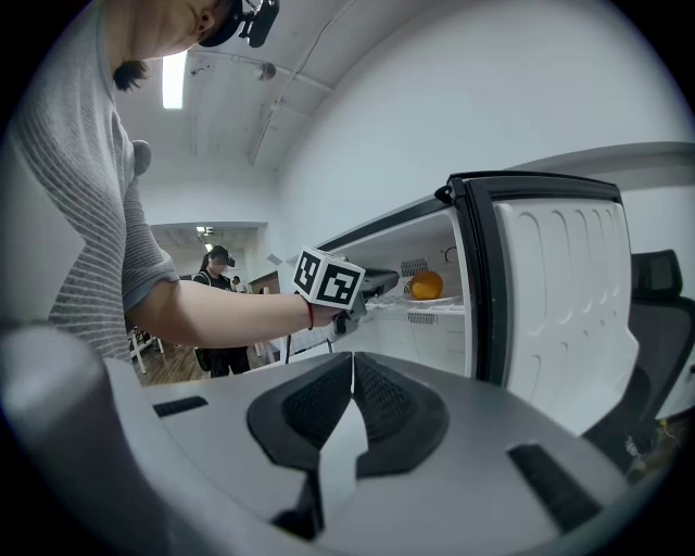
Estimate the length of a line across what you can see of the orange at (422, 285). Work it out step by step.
Physical span: about 6.9 cm
Endpoints: (409, 285), (442, 285)
Span in pixels = 442 - 409 = 33 px
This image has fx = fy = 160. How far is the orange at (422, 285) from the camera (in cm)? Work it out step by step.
Distance = focal length * physical span / span in pixels = 160 * 6.9 / 33 = 33.5 cm
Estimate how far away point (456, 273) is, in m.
0.379
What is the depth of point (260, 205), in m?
2.346
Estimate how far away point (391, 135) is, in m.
0.867
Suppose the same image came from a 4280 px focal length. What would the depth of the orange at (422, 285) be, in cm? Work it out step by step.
Distance = focal length * physical span / span in pixels = 4280 * 6.9 / 33 = 894.9 cm
